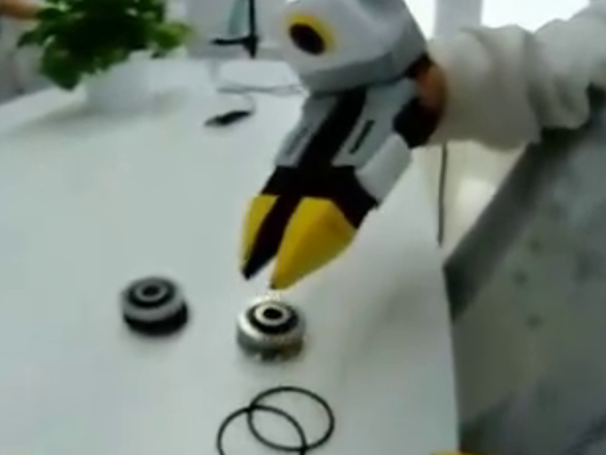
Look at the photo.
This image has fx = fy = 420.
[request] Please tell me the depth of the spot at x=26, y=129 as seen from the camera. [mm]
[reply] Roughly 710 millimetres.
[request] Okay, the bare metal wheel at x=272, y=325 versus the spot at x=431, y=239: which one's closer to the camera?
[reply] The bare metal wheel at x=272, y=325, I think.
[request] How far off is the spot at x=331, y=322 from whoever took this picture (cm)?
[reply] Its depth is about 27.3 centimetres.
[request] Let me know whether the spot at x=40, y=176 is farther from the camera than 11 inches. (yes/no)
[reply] Yes
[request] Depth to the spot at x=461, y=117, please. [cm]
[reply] The camera is 27.1 centimetres from the spot at x=461, y=117.
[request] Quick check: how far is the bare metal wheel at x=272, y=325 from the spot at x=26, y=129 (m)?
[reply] About 0.764 metres, straight-line.
